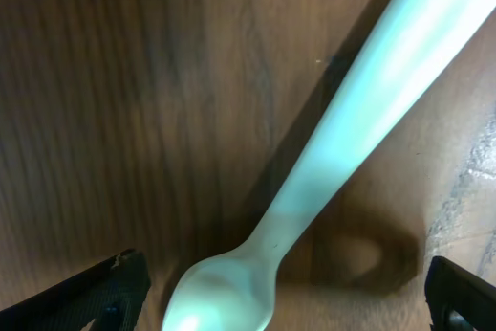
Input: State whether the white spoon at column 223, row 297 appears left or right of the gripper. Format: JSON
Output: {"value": "left"}
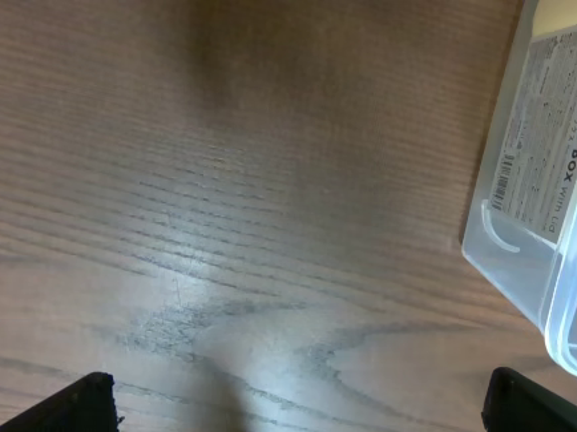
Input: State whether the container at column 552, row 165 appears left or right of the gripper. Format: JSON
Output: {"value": "right"}
